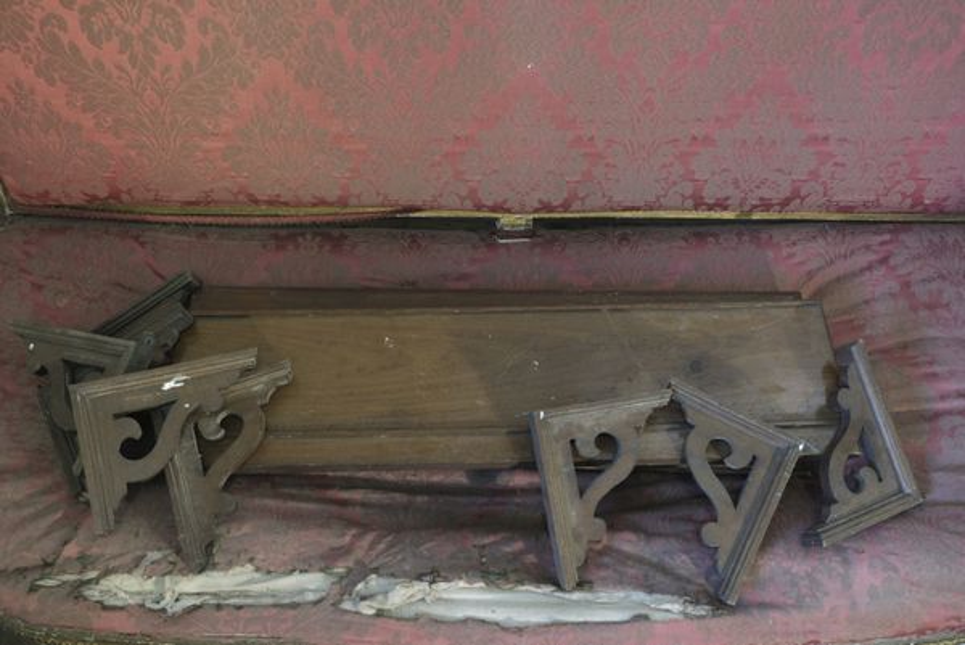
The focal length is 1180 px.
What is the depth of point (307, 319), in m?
1.45
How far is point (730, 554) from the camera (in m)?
1.35
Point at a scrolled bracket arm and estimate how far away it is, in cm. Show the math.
Location: (874, 454)
Edge pixels: (859, 531), (862, 343)
Apparent size = sqrt((862 - 859)**2 + (531 - 343)**2) = 188 px
Physical size ~ 22.0 cm
Depth = focal length * physical size / apparent size = 1180 * 22.0 / 188 = 138.1 cm
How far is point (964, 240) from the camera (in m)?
1.58
